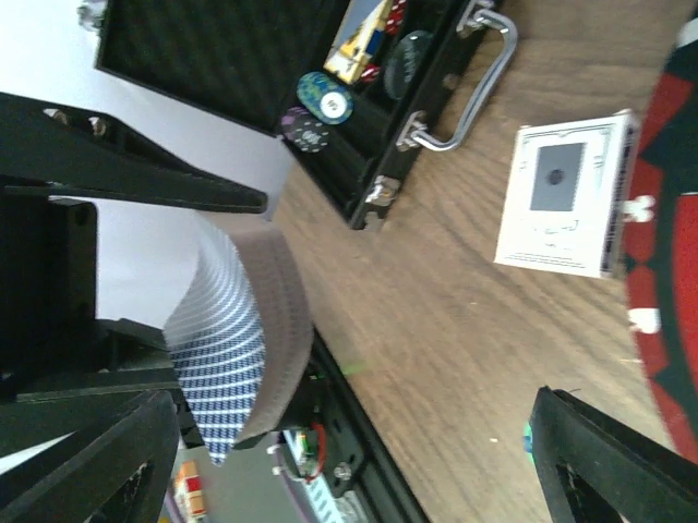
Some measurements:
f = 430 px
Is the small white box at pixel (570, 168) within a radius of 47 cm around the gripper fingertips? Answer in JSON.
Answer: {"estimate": true}
